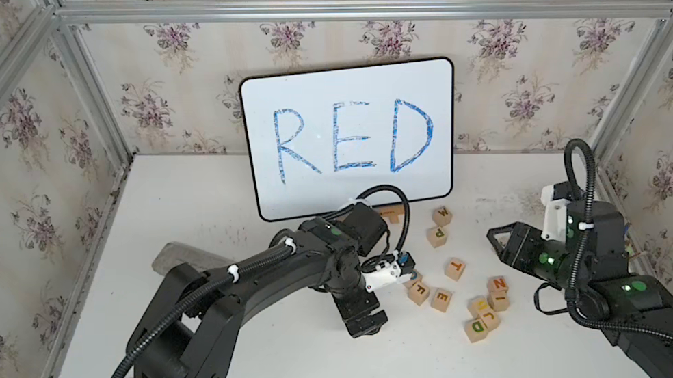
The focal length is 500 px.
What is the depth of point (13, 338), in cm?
85.7
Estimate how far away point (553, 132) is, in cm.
124.2
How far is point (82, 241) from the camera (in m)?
1.086
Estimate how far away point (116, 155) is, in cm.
121.2
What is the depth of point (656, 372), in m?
0.519
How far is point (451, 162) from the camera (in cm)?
105.3
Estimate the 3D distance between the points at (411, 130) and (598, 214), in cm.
46.1
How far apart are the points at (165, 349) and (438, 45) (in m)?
0.823
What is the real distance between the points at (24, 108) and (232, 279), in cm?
64.3
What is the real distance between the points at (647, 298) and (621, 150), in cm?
76.0
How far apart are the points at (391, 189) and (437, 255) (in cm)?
28.8
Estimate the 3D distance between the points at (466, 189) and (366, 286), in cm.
45.3
